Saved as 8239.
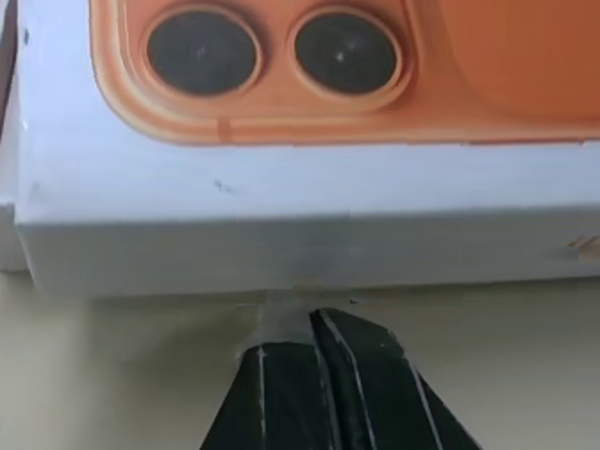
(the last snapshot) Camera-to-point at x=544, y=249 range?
10.2 cm

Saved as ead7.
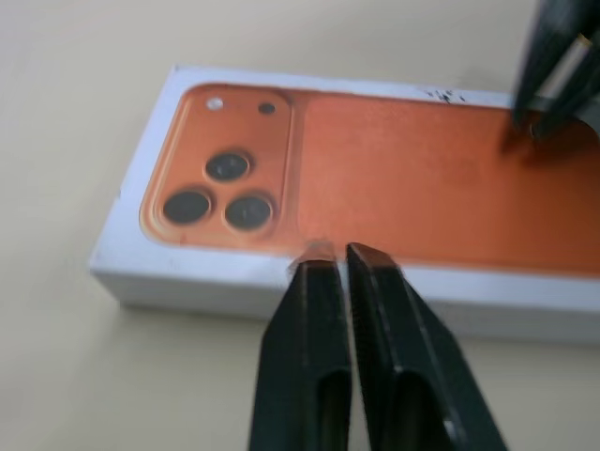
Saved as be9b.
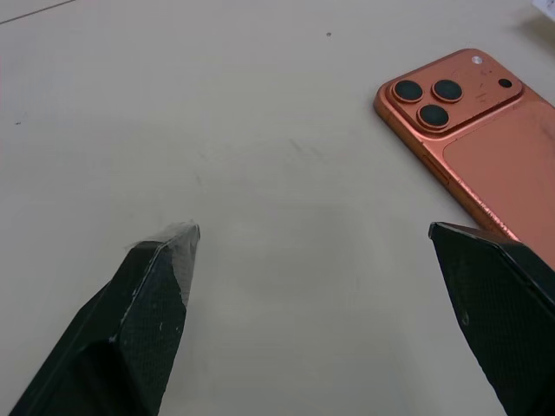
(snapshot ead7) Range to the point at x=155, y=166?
12.6 cm

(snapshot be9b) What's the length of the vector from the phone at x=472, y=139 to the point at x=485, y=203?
3.3 cm

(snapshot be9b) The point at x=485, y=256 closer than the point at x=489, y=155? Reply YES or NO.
YES

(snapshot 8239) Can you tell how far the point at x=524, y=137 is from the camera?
9.6 cm

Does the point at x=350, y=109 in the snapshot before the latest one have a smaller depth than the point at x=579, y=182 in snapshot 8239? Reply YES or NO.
NO

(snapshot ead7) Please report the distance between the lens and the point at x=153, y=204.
11.8 cm

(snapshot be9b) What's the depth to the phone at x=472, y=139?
15.1 cm

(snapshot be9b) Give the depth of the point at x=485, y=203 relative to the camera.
13.6 cm

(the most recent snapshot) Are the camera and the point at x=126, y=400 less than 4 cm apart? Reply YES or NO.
NO

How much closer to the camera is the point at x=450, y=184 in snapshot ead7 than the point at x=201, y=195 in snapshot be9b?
2.0 cm

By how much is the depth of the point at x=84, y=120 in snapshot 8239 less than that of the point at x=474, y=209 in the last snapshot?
5.0 cm

